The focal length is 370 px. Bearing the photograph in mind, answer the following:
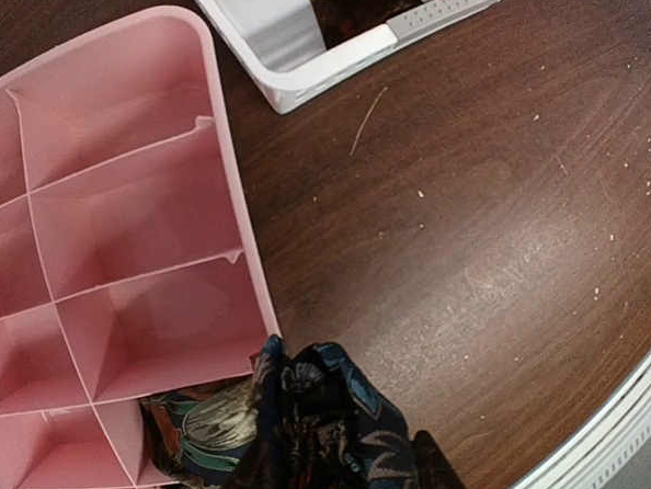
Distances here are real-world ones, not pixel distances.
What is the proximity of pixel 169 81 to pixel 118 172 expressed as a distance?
70 millimetres

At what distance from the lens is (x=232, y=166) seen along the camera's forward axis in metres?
0.148

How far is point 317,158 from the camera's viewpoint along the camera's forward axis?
0.235m

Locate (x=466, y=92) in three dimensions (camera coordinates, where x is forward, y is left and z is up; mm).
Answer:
(241, -102, 112)

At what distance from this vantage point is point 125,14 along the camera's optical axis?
0.212 metres

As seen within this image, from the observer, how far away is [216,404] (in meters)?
0.167

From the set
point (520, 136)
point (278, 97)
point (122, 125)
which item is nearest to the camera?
point (278, 97)

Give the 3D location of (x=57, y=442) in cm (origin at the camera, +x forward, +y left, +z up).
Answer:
(22.1, 22.5, -16.1)

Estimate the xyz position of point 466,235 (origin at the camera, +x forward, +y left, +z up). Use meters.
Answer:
(0.249, -0.100, 0.007)

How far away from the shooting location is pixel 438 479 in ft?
0.206

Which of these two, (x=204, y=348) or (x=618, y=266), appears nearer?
(x=204, y=348)

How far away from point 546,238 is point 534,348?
91mm

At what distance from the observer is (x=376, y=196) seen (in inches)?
9.47

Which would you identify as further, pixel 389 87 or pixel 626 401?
pixel 626 401

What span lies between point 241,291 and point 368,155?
0.121 metres

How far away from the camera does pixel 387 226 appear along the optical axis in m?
0.243

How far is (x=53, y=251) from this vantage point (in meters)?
0.169

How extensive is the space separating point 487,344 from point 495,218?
9.6cm

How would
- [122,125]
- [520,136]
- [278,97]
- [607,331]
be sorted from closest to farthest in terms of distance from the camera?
[278,97] → [122,125] → [520,136] → [607,331]

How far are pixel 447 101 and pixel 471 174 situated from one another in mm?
56

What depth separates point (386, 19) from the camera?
0.219 m

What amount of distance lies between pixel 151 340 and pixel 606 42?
47.6 cm
